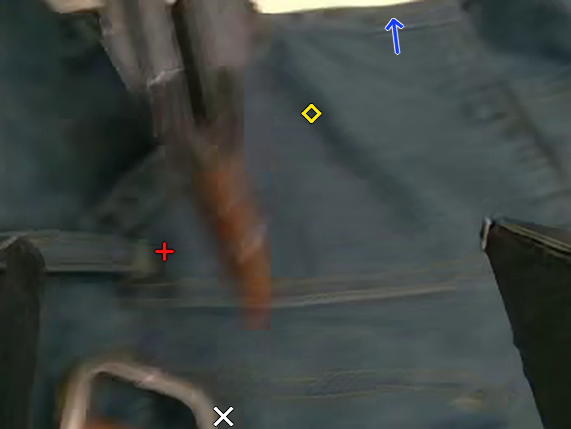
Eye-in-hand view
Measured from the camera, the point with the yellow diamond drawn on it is 26.9 cm away.
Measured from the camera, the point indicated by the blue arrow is 31.8 cm away.
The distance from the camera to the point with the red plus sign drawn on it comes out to 19.8 cm.
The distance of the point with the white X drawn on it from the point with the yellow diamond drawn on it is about 13.5 cm.
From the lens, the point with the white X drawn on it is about 18.1 cm away.
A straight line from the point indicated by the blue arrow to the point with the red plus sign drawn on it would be 18.4 cm long.
